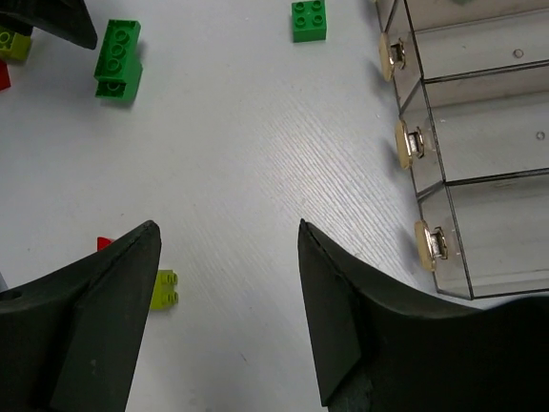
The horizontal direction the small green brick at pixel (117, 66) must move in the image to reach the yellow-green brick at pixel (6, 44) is left.
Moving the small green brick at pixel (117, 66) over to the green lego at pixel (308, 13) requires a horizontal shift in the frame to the right.
